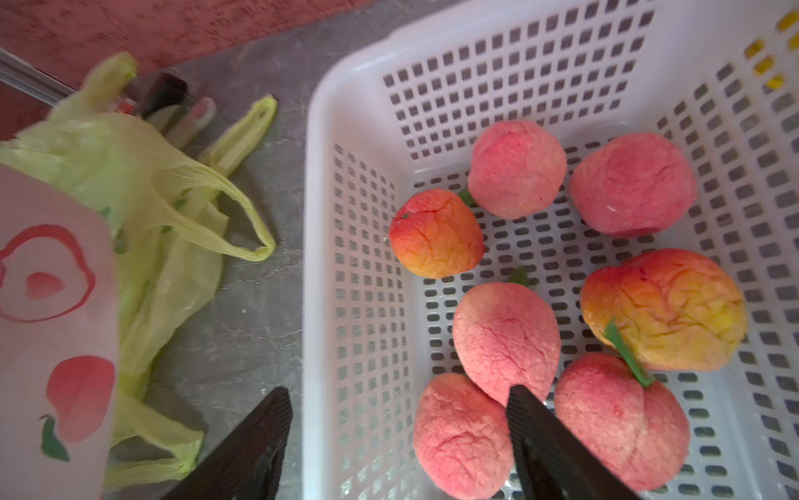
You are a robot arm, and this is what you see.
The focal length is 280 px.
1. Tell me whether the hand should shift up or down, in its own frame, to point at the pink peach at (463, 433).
down
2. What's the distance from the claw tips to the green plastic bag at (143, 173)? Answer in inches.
14.0 inches
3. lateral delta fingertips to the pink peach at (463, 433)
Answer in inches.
1.5 inches right
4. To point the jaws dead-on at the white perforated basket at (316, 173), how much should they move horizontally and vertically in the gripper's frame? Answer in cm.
5.2 centimeters left and 4.5 centimeters up
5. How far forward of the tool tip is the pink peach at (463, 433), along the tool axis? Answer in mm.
35 millimeters
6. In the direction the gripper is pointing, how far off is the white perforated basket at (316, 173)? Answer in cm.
11.7 centimeters
